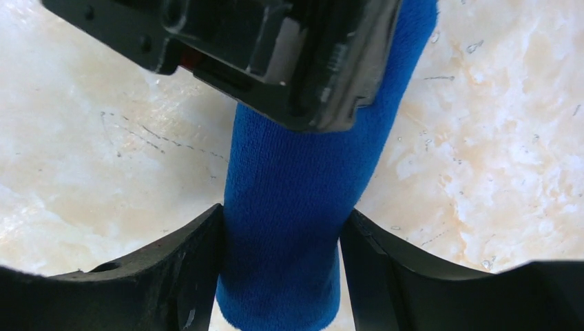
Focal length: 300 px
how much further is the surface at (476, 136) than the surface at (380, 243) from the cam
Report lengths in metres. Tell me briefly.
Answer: 0.091 m farther.
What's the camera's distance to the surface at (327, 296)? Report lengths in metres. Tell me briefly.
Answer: Estimated at 0.131 m.
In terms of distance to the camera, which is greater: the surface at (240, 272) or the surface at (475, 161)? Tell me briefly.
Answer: Probably the surface at (475, 161).
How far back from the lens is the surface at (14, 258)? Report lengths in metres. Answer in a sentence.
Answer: The surface at (14, 258) sits about 0.157 m away.
